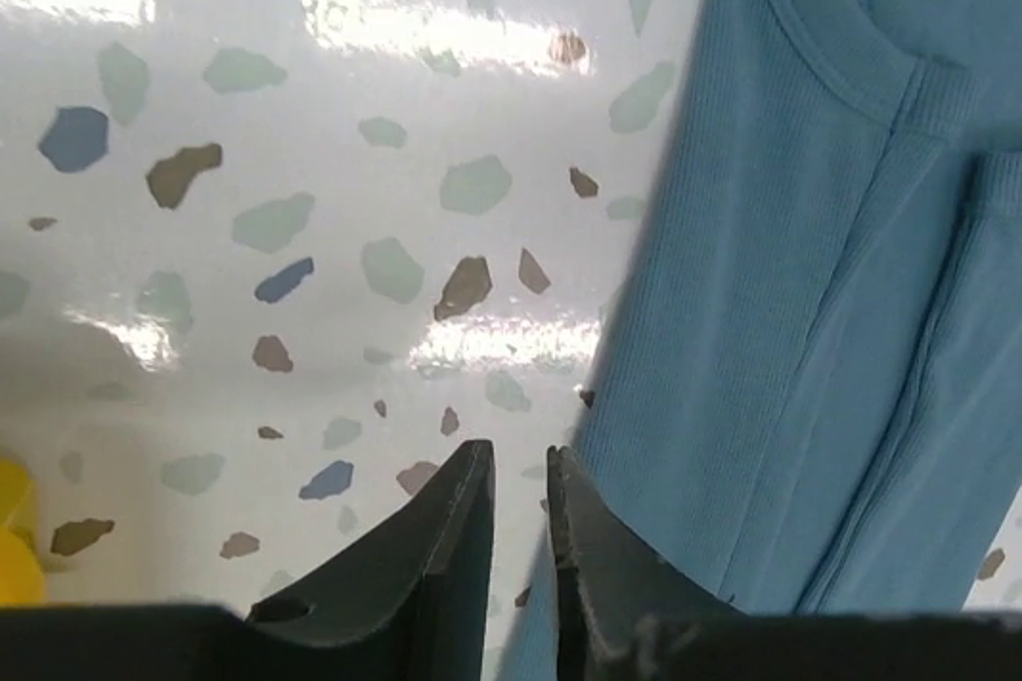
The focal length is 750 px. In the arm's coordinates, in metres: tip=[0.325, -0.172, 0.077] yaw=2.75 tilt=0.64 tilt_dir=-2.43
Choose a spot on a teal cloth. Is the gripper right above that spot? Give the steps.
Teal cloth: at (906, 211)
Going straight down, the gripper lands at: (453, 358)
Error right in the picture ~ 0.151 m
Error up in the picture ~ 0.036 m
Picture right, in the arm's axes = (cos(yaw), sin(yaw)) = (cos(2.75), sin(2.75)) = (-0.924, 0.382)
Picture up, in the arm's axes = (-sin(yaw), cos(yaw)) = (-0.382, -0.924)
Move = error right * picture right + error up * picture up = 0.151 * (-0.924, 0.382) + 0.036 * (-0.382, -0.924) = (-0.153, 0.024) m
New position = tip + move = (0.325, -0.172) + (-0.153, 0.024) = (0.172, -0.148) m
Length of the move = sqrt((-0.153)**2 + 0.024**2) = 0.155 m
Lined up (within 0.02 m)? 0.155 >= 0.02, so no
